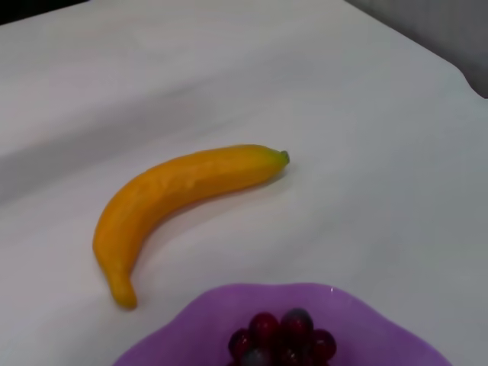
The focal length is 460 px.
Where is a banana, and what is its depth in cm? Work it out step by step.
Position in the image: (179, 203)
Opposite edges: (102, 271), (240, 145)
Apparent size = √((240 − 102)² + (271 − 145)²) = 187 px
True size ≈ 15.7 cm
Depth = focal length × true size / apparent size = 460 × 15.7 / 187 = 38.6 cm
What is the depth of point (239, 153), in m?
0.399
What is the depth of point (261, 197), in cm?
40.9
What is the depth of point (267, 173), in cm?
40.5
